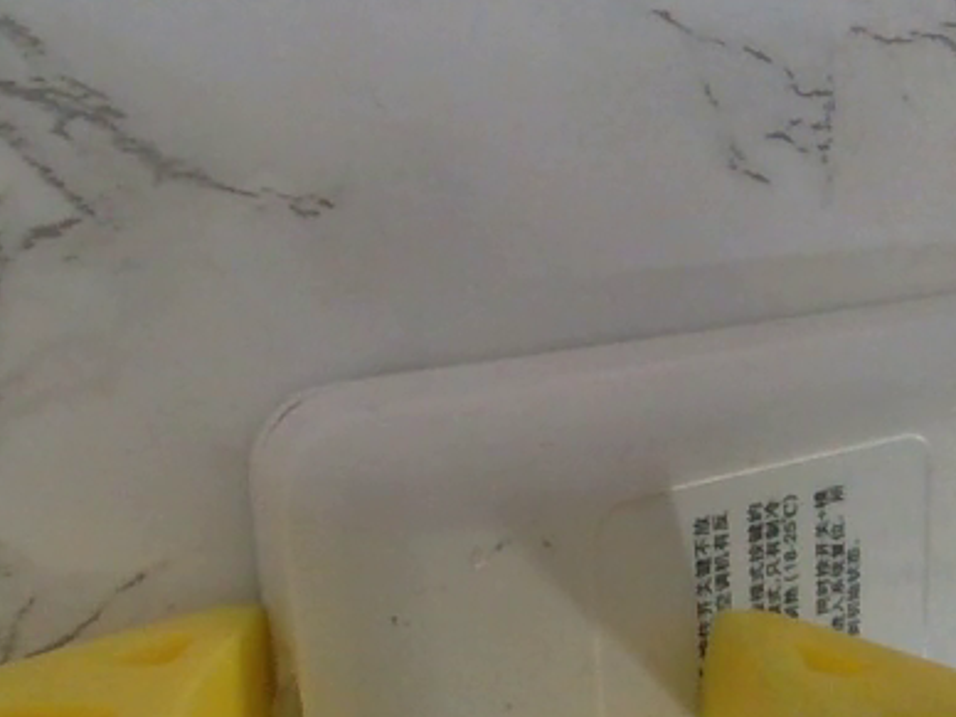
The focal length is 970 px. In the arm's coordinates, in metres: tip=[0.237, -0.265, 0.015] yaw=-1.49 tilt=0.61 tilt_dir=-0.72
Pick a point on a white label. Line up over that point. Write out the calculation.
White label: at (814, 540)
Going straight down, the gripper lands at: (494, 653)
Error right in the picture ≈ 0.029 m
Error up in the picture ≈ 0.011 m
Picture right, in the arm's axes = (cos(yaw), sin(yaw)) = (cos(-1.49), sin(-1.49)) = (0.081, -0.997)
Picture up, in the arm's axes = (-sin(yaw), cos(yaw)) = (0.997, 0.081)
Move = error right × picture right + error up × picture up = 0.029 × (0.081, -0.997) + 0.011 × (0.997, 0.081) = (0.013, -0.028) m
New position = tip + move = (0.237, -0.265) + (0.013, -0.028) = (0.250, -0.293) m
Distance to move = √(0.013² + (-0.028)²) = 0.031 m
Lined up before the move (within 0.02 m)? 0.031 ≥ 0.02, so no
